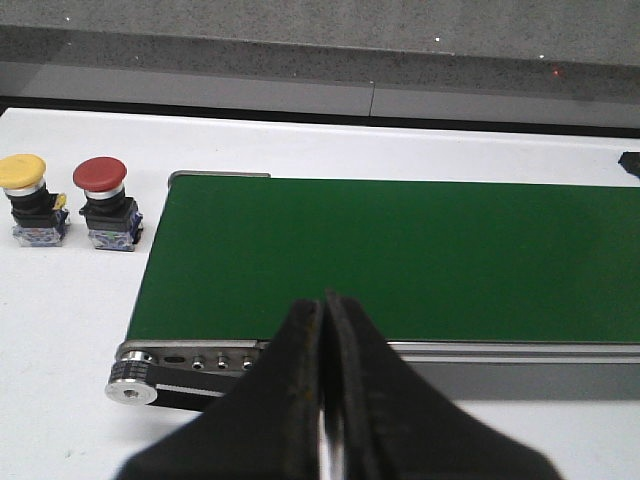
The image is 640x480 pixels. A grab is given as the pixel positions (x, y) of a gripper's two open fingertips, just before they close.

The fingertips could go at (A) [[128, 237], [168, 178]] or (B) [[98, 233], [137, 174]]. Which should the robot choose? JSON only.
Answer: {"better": "B", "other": "slips"}

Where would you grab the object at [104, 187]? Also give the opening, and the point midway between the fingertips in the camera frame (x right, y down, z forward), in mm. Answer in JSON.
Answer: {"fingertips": [[67, 210], [146, 190]], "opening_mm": 61, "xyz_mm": [-173, -14, 401]}

